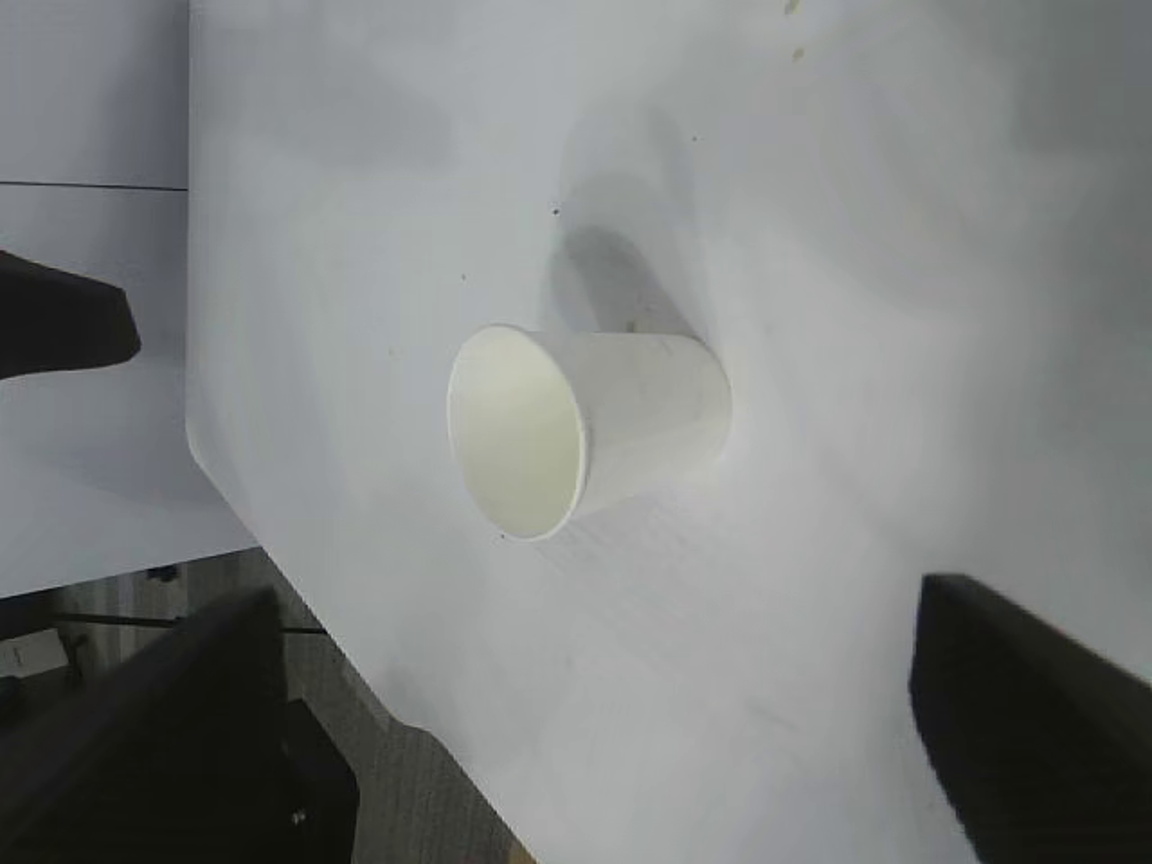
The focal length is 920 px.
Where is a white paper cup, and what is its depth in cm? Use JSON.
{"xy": [589, 445], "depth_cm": 26.6}
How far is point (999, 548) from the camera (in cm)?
25.7
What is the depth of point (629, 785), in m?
0.392
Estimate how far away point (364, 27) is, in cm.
49.8
